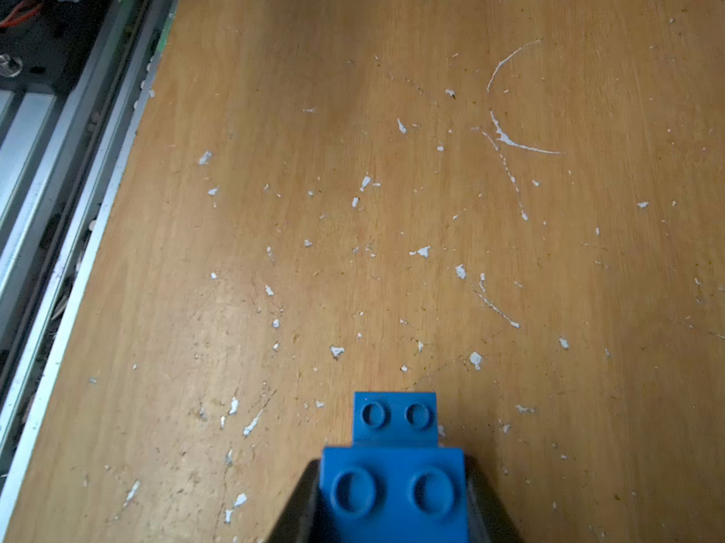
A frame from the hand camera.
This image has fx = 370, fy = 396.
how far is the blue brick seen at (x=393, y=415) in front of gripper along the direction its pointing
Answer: 1.4 inches
